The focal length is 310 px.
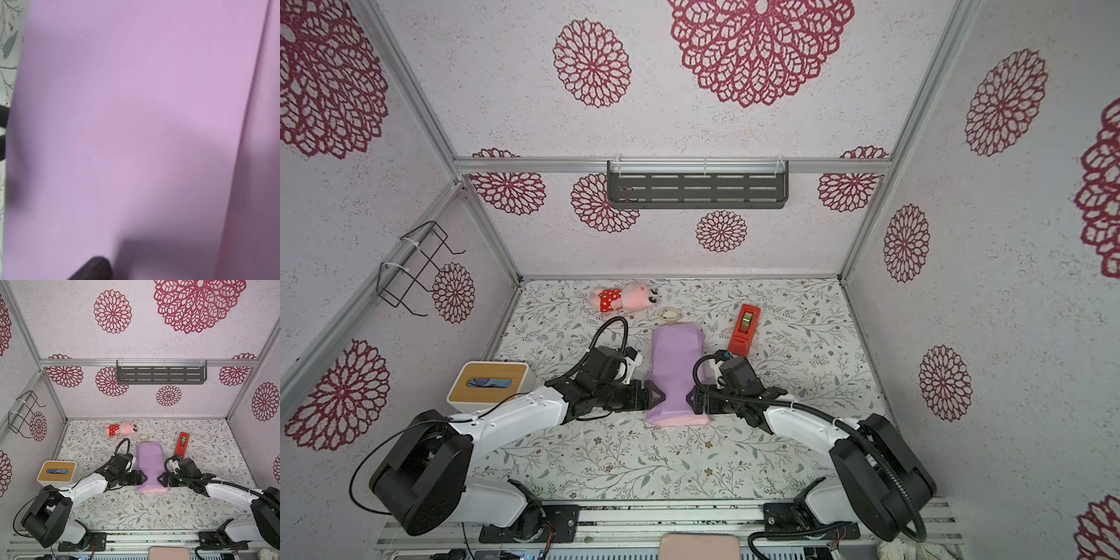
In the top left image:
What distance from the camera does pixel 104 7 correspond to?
111mm

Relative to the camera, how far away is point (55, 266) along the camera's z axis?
133 millimetres

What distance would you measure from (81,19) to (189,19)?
52 millimetres

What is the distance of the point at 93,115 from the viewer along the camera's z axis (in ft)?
0.374

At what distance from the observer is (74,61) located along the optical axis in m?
0.124

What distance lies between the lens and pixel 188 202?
0.272ft

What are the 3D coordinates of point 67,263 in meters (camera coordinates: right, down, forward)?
(-0.022, 0.039, 0.127)

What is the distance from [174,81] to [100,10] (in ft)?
0.144

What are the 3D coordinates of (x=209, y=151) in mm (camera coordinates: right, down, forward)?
(18, 3, 78)

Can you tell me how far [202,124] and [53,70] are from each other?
3.04 inches

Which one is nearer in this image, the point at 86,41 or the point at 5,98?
the point at 86,41

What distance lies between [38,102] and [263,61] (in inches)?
4.07

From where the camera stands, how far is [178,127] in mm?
85

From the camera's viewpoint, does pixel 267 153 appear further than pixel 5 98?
No

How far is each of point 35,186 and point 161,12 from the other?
88mm

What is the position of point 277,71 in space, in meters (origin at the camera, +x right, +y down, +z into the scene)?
(0.032, -0.015, 0.067)

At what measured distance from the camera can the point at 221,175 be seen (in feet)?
0.248

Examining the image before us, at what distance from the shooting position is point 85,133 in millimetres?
118

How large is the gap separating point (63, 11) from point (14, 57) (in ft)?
0.789

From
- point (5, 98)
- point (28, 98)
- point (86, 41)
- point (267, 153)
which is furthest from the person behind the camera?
point (5, 98)

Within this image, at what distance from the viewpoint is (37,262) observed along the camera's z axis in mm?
144

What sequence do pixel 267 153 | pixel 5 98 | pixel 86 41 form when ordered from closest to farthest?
1. pixel 267 153
2. pixel 86 41
3. pixel 5 98

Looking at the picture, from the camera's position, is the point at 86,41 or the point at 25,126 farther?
the point at 25,126
